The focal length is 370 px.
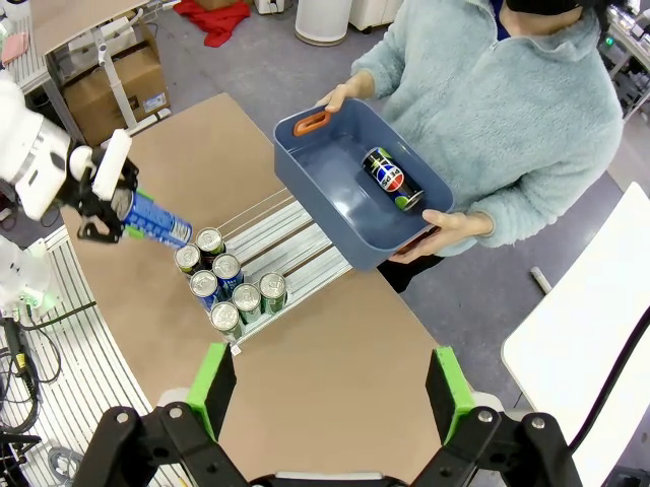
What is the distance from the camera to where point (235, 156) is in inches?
36.67

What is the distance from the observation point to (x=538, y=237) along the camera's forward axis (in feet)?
6.71

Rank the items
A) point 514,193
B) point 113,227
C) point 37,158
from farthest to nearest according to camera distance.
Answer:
point 514,193 > point 113,227 > point 37,158

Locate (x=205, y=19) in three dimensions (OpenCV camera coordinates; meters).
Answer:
(-0.920, -1.802, 2.351)

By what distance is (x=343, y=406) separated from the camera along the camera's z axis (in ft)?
2.36

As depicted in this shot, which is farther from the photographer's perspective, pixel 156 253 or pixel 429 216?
pixel 156 253

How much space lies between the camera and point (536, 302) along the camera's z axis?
6.139 feet

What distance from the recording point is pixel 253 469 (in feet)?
2.12

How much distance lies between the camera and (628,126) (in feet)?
9.12

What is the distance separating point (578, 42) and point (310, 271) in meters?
0.70

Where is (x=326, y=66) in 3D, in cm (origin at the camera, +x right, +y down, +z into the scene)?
(1.9, -129.6, 235.2)

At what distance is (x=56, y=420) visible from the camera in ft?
2.35

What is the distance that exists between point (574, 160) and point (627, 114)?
3.75m

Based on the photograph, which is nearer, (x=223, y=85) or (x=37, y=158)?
(x=37, y=158)

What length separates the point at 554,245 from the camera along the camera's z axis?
6.694 feet

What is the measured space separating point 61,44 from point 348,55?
1.96 meters

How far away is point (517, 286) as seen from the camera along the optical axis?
1.90m

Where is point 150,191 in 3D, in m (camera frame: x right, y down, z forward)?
(-0.445, -0.154, 0.863)

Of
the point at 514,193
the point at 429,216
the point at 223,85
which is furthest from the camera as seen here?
the point at 223,85

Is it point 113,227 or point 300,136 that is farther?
point 300,136

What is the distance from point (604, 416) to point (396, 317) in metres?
0.75

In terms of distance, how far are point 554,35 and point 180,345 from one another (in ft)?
2.98

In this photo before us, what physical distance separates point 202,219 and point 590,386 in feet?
3.78
